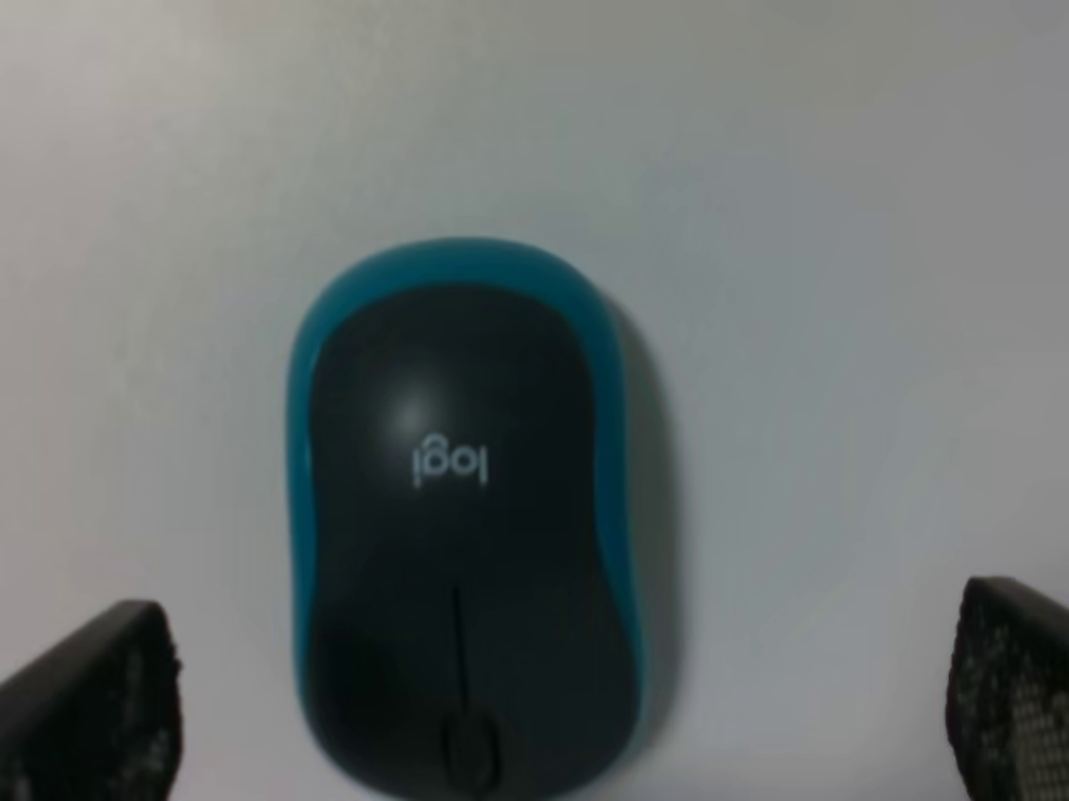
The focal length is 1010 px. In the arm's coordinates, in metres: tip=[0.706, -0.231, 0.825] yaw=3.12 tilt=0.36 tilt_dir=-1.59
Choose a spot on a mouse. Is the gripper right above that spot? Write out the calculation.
Mouse: pixel (465, 516)
Spot straight below the gripper: (548, 603)
Gap right in the picture ≈ -0.012 m
Gap up in the picture ≈ 0.014 m
Picture right, in the arm's axes = (cos(yaw), sin(yaw)) = (cos(3.12), sin(3.12)) = (-1.000, 0.022)
Picture up, in the arm's axes = (-sin(yaw), cos(yaw)) = (-0.022, -1.000)
Move = gap right × picture right + gap up × picture up = -0.012 × (-1.000, 0.022) + 0.014 × (-0.022, -1.000) = (0.012, -0.014) m
Target = tip + move = (0.706, -0.231) + (0.012, -0.014) = (0.718, -0.245) m
Length of the move = √(0.012² + (-0.014)²) = 0.018 m
Lined up (within 0.02 m)? 0.018 < 0.02, so yes
